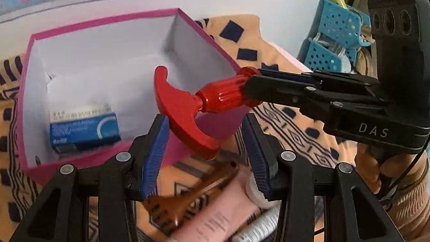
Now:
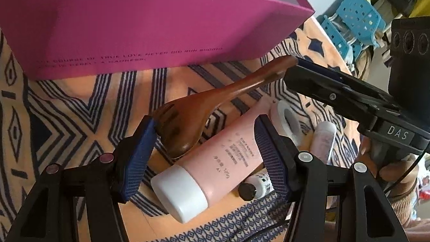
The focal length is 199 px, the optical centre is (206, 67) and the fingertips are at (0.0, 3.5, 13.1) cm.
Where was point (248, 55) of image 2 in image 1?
[223, 137]
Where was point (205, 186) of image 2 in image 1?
out of view
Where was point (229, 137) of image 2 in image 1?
[209, 213]
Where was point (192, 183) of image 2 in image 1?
out of view
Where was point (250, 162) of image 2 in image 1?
[227, 228]
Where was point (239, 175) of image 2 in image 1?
[218, 239]
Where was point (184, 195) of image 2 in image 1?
out of view
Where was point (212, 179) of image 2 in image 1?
out of view
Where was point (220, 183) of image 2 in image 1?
out of view
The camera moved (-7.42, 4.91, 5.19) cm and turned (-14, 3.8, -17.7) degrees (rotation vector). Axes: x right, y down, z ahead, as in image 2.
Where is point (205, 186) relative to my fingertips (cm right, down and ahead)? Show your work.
Same point in image 1: out of view, so can't triangulate
Depth by eye ≈ 12.2 cm
Right of the camera ≈ -0.1 cm
Down from the camera ≈ 8.4 cm
From the fingertips = (right, down, depth) - fingertips = (-0.1, 8.4, 12.2) - (0.0, 3.5, 13.1) = (-0.1, 4.9, -0.9) cm
Between the fingers? no
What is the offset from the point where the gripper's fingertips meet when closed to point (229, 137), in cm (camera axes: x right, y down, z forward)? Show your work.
Same point in image 1: (209, 213)
Lens distortion: too large to triangulate
Depth by eye ≈ 16.0 cm
Right of the camera ≈ 1.9 cm
Down from the camera ≈ 6.0 cm
From the fingertips = (right, down, depth) - fingertips = (1.9, 6.0, 16.0) - (0.0, 3.5, 13.1) = (1.9, 2.5, 2.9) cm
Between the fingers? no
